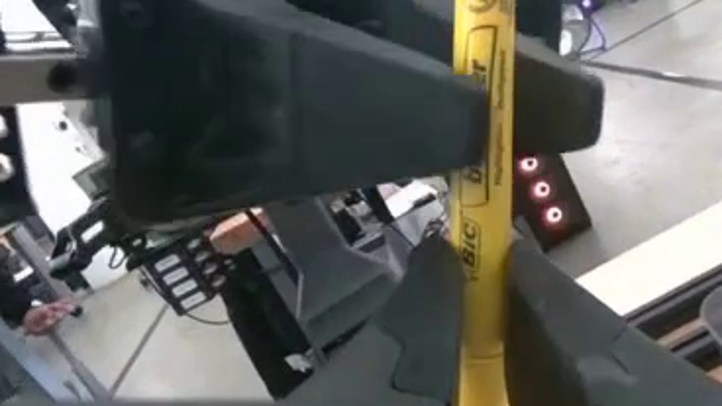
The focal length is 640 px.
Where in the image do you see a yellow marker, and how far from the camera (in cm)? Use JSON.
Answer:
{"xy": [487, 73], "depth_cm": 9.6}

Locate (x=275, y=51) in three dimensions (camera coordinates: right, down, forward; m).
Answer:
(-0.015, -0.028, 0.117)

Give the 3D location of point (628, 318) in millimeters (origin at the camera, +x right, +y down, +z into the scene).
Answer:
(213, 92, 489)

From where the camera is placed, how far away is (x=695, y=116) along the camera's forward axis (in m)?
3.028

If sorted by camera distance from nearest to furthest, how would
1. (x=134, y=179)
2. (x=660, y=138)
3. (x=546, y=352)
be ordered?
(x=546, y=352), (x=134, y=179), (x=660, y=138)

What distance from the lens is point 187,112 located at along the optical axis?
0.430 feet

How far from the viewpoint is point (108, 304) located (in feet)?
15.285

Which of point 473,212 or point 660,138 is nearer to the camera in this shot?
point 473,212

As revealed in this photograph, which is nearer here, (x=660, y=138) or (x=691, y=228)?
(x=691, y=228)

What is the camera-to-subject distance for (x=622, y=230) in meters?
2.402

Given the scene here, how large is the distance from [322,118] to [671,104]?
3675mm

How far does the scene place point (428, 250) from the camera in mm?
97

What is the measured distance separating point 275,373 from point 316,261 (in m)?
1.664

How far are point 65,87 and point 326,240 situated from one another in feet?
1.040

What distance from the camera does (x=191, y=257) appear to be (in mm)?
1814

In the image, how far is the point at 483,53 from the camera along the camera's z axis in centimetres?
9.6

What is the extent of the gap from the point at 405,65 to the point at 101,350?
419.6cm

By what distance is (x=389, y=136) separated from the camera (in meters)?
0.103
